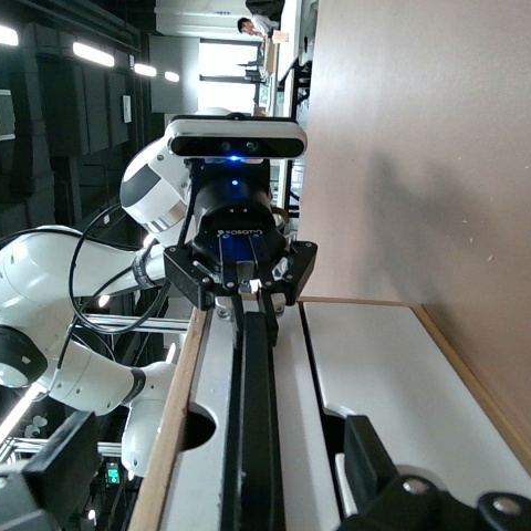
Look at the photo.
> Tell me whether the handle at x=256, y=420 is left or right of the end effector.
Looks like right.
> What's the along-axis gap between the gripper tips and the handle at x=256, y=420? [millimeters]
Roughly 33 mm.
